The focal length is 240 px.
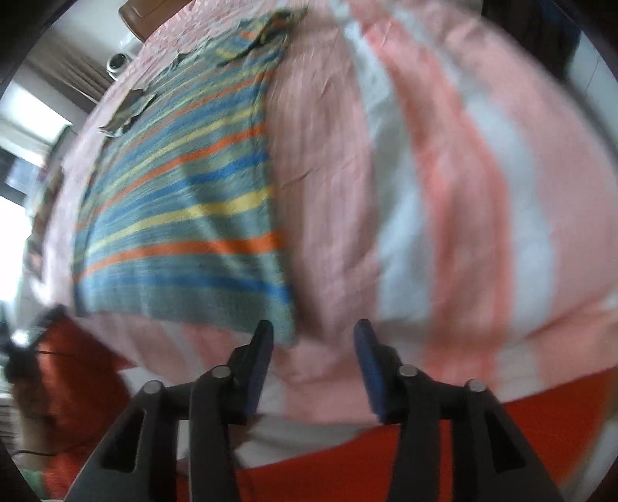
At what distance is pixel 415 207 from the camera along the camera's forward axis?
4.55 inches

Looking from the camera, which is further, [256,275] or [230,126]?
[230,126]

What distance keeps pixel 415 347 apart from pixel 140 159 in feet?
1.03

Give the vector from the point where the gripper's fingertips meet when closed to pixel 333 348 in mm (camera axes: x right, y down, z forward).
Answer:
(12, 14, 3)

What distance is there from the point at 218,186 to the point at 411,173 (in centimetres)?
12.5

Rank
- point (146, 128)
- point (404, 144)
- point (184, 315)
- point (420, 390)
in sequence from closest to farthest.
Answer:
point (420, 390)
point (404, 144)
point (184, 315)
point (146, 128)

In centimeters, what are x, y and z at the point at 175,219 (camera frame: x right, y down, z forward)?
(-10.4, -3.3, 15.7)

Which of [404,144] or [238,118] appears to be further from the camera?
[238,118]

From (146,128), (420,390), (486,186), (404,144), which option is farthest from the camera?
(146,128)

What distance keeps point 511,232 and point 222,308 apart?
7.04 inches

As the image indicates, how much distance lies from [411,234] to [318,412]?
140mm

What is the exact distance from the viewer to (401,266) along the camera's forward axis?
0.378 feet

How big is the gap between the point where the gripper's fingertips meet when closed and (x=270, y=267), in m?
0.04

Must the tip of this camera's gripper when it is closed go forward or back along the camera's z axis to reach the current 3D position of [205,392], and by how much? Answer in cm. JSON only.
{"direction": "back", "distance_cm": 6.6}

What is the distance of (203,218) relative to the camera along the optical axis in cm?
14.9

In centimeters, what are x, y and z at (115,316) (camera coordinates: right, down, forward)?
(-23.5, 6.4, 20.6)

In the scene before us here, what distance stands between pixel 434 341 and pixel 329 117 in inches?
6.25

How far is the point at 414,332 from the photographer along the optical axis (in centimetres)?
11.4

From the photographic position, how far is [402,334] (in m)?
0.12

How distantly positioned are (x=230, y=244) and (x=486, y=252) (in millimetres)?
149

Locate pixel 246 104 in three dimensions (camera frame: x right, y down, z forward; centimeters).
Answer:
(-5.6, -13.6, 16.6)

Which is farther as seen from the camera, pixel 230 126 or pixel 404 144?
pixel 230 126

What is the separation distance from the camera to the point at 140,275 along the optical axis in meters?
0.17

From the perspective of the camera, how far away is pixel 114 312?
204 mm

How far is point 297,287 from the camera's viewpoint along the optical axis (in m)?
0.13

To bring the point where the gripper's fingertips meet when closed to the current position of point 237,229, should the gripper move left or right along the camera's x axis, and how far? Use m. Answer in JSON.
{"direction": "left", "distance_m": 0.047}

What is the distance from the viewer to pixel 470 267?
10.4 centimetres
